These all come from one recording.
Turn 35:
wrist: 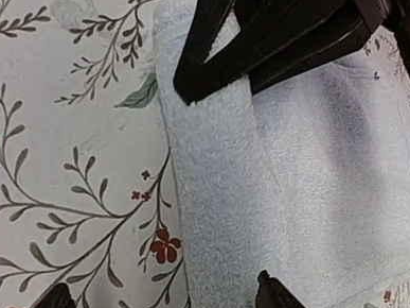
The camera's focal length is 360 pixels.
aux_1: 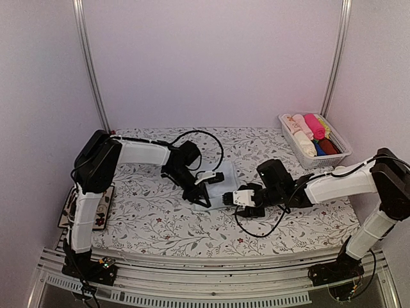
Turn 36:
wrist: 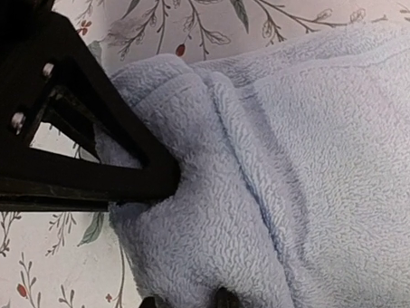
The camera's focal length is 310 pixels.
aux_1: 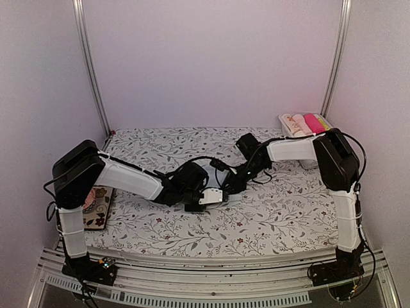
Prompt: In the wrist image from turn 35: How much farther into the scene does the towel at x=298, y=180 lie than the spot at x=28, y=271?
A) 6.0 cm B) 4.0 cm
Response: A

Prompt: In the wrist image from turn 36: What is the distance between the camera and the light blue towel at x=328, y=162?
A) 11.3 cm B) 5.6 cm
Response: A

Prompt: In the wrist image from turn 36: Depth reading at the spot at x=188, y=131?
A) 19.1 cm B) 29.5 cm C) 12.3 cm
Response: C

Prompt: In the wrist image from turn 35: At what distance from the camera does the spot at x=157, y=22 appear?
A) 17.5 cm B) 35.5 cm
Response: A

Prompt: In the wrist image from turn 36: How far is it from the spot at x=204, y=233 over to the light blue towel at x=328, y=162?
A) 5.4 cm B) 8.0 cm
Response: A

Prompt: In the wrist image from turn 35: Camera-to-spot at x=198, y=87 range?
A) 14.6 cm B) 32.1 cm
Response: A

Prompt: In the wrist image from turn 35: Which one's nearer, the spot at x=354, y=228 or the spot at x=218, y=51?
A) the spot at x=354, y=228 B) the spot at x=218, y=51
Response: B

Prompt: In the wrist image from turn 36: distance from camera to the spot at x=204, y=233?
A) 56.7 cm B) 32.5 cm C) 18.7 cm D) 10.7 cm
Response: D

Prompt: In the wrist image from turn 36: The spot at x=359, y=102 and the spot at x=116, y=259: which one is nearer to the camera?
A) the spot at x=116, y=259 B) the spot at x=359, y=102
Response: B

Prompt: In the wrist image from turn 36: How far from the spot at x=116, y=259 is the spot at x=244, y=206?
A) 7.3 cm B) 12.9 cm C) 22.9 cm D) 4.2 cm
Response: A

